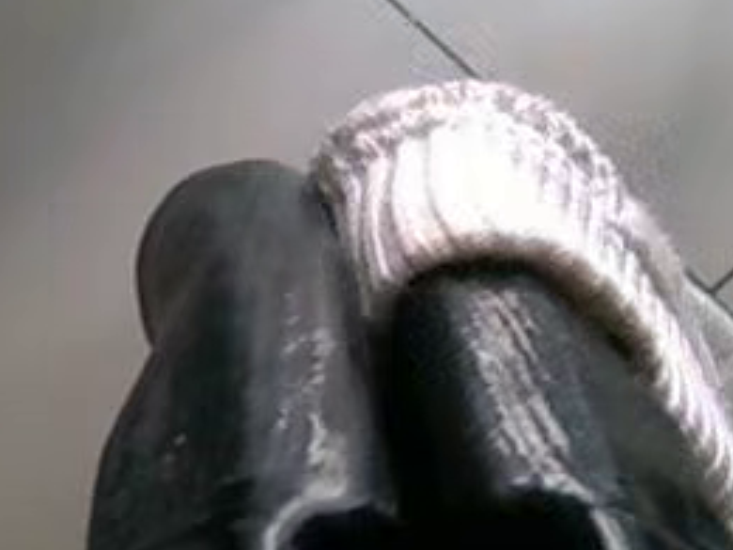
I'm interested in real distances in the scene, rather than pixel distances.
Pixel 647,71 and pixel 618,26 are 1.4 inches apart.
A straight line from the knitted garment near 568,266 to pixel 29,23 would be 32.6 inches long.
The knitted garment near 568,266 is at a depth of 2.8 inches.
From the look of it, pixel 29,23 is 32.8 inches from the camera.
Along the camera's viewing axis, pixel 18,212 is 31.6 inches out.
